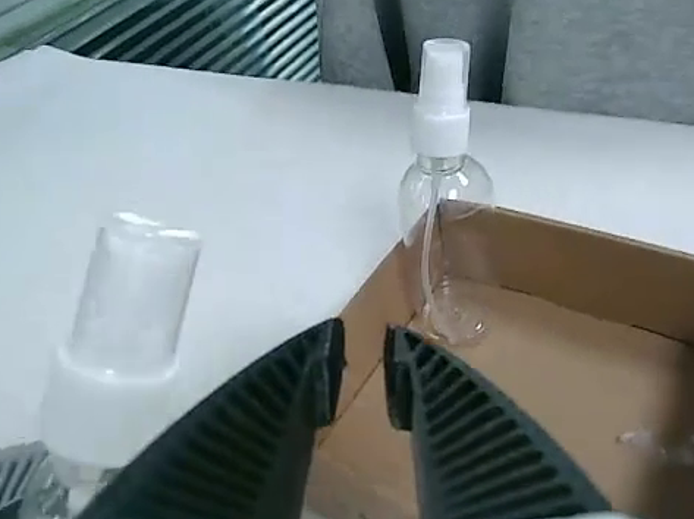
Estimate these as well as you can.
Query: How much distance separates the camera from the box at (614, 370) (cm)?
Result: approximately 30.6cm
Query: Does point (195, 351) sit beyond the 20cm mark from the camera? Yes or no?
Result: yes
Query: How far from the camera would you say point (247, 163) is (cm)?
Result: approximately 49.3cm
Query: For this image, determine the depth of point (308, 151). Answer in cm.
Result: approximately 49.2cm
